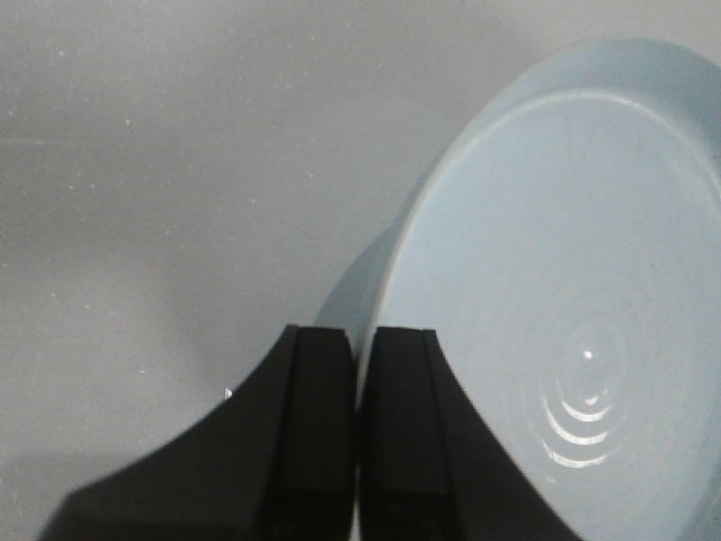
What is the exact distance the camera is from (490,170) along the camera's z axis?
15.0cm

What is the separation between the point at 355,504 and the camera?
7.8cm

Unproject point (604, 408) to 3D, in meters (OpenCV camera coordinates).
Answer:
(0.075, 0.050, 0.171)

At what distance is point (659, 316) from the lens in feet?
0.586

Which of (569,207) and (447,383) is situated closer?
(447,383)

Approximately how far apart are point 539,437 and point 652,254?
0.224ft

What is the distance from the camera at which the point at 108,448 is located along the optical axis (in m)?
0.161

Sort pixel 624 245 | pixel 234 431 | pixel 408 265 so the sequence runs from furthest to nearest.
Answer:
pixel 624 245 > pixel 408 265 > pixel 234 431

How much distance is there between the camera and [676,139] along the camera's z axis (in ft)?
0.571

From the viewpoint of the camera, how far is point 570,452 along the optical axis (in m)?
0.166

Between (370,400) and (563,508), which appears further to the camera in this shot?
(563,508)

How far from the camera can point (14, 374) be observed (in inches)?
5.83

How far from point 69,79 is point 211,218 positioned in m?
0.052

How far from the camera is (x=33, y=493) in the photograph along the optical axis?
15.3cm

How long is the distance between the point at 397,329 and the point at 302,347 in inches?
0.80

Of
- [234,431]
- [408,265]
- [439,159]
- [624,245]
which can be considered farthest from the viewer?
[439,159]

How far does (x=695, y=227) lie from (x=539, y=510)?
0.149 meters

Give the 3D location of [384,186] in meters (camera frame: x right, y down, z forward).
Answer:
(0.008, -0.021, 0.192)

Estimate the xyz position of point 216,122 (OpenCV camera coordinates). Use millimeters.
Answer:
(-43, -37, 166)

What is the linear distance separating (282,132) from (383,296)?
2.60 inches

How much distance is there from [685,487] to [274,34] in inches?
7.73

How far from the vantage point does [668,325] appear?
0.181m
